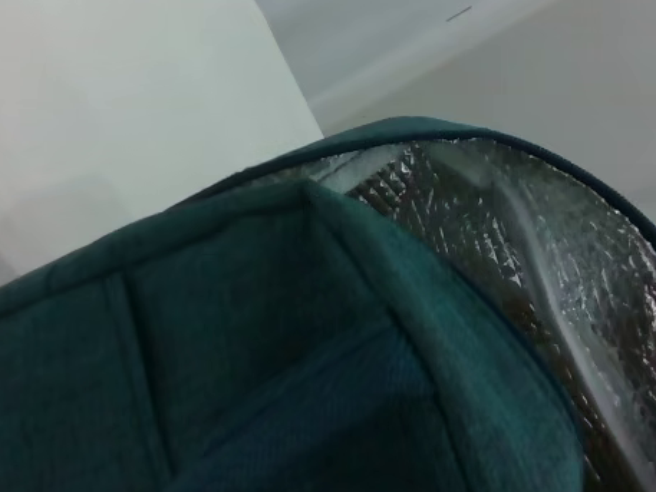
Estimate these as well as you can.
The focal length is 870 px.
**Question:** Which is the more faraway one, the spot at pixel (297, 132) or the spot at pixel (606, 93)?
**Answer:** My answer is the spot at pixel (606, 93).

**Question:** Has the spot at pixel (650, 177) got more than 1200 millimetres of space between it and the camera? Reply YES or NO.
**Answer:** YES

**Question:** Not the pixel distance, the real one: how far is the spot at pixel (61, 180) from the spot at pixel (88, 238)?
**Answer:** About 30 millimetres, straight-line.

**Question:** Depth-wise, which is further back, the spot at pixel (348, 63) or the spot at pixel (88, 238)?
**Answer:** the spot at pixel (348, 63)

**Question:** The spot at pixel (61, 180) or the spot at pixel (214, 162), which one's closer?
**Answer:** The spot at pixel (61, 180), I think.

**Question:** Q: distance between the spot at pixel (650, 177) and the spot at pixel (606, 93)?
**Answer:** approx 159 millimetres

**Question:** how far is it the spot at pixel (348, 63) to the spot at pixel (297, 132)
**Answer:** Close to 505 millimetres.

